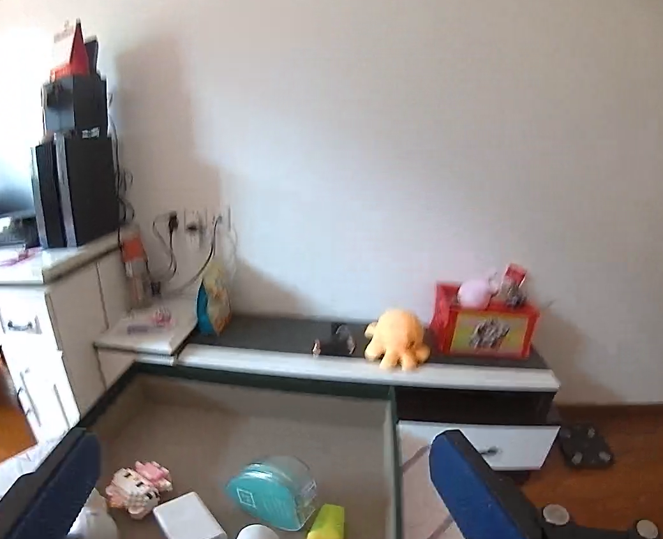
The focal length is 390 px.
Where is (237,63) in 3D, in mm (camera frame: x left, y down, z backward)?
(290, -721, -1199)

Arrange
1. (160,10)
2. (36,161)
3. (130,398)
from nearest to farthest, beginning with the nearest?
(130,398) < (36,161) < (160,10)

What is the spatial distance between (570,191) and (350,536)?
4.661 feet

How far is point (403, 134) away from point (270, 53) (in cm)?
51.7

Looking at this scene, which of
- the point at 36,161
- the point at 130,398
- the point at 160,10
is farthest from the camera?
the point at 160,10

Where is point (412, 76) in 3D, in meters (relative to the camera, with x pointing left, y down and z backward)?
(-0.291, -0.645, -1.190)

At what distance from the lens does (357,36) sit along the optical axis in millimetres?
1161

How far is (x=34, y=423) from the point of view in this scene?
1.02 m

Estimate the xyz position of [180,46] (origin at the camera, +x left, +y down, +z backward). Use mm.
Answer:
(494, -828, -1182)

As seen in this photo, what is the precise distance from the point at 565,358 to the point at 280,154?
137.0cm

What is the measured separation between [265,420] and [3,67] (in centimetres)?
199.5

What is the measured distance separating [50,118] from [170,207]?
555 mm

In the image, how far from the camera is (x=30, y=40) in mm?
1153

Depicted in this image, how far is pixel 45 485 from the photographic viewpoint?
0.06 meters

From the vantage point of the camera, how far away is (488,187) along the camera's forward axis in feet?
4.17

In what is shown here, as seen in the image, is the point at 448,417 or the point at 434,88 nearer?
the point at 448,417

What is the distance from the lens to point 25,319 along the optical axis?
2.903 ft

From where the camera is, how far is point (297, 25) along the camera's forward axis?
1.16 m

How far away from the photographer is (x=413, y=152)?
4.120 feet

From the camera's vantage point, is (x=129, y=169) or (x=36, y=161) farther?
(x=129, y=169)

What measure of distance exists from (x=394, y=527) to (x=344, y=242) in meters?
1.16

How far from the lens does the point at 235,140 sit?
50.03 inches

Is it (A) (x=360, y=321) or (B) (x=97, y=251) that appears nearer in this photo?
(B) (x=97, y=251)
